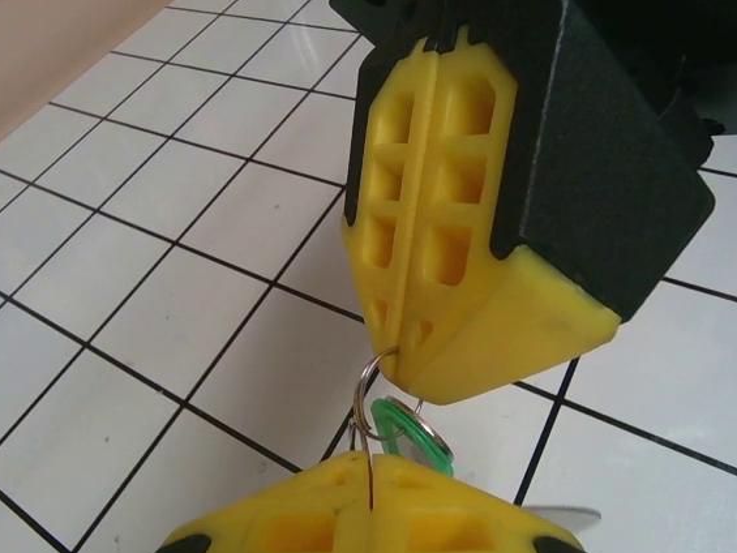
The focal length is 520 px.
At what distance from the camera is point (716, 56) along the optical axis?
95 millimetres

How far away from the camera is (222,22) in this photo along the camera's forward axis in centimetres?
60.6

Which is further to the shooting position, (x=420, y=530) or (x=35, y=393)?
(x=35, y=393)

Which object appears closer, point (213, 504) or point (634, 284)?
point (634, 284)

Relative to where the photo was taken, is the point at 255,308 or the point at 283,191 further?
the point at 283,191

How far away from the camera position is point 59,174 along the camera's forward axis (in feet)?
1.599

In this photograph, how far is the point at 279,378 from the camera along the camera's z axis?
1.040 feet

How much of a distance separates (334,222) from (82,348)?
7.93 inches

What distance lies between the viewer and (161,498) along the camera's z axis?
0.285m

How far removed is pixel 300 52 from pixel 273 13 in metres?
0.101

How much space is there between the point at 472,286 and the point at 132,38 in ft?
2.255

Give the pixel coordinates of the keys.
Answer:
[405,433]

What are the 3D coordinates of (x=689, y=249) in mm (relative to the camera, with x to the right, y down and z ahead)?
(198, -16, 319)

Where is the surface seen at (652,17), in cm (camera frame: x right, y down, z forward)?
(5.0, -4.5, 9.1)

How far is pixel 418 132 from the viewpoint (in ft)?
0.310

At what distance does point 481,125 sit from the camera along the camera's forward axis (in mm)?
89

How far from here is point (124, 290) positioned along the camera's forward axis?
385mm

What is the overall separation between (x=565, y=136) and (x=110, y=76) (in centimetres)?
63.5
